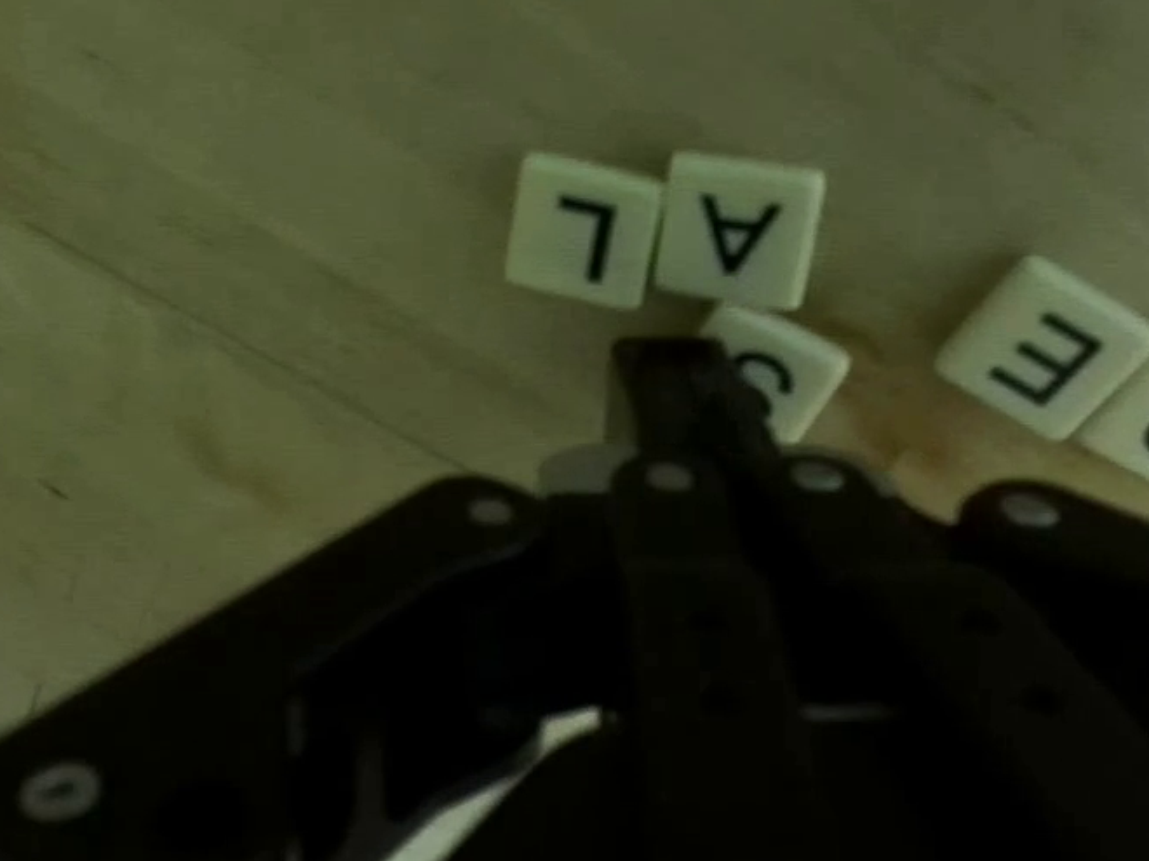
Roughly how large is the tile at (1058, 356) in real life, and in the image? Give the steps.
Actual size: about 1.9 cm
Endpoints: (978, 308), (1114, 390)
Apparent size = sqrt((1114 - 978)^2 + (390 - 308)^2) = 159 px
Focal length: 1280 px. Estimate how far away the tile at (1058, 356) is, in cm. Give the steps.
Depth = focal length * actual size / apparent size = 1280 * 1.9 / 159 = 15.3 cm
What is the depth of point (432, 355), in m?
0.186
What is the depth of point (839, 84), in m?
0.152
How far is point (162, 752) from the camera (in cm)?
8.9
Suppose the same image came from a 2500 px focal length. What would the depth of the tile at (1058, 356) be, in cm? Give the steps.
Depth = focal length * actual size / apparent size = 2500 * 1.9 / 159 = 29.9 cm
